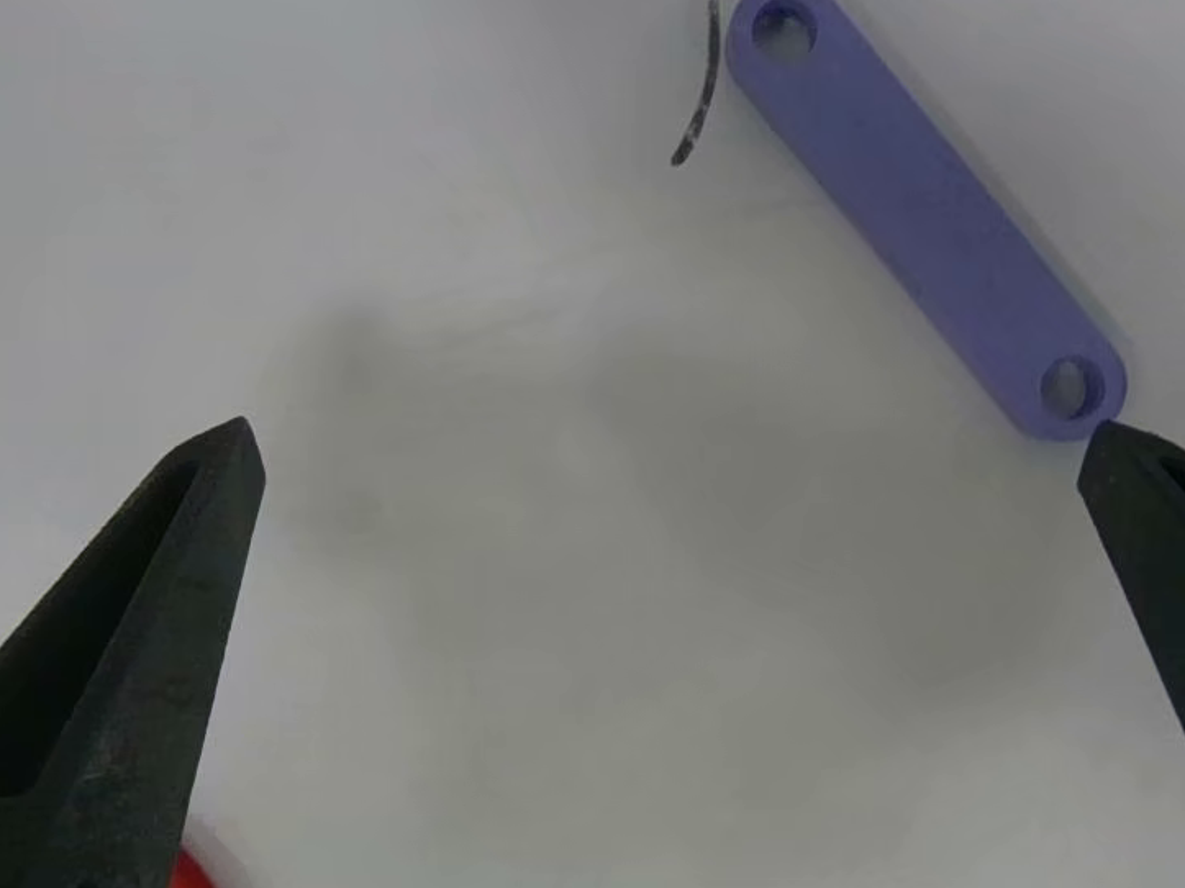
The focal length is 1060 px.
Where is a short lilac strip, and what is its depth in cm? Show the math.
Location: (923, 208)
Edges: (874, 251), (973, 170)
Apparent size = sqrt((973 - 874)^2 + (251 - 170)^2) = 128 px
Actual size: about 1.9 cm
Distance = focal length * actual size / apparent size = 1060 * 1.9 / 128 = 15.7 cm
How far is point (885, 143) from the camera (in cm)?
16.0
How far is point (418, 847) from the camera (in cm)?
18.0
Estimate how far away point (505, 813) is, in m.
0.179
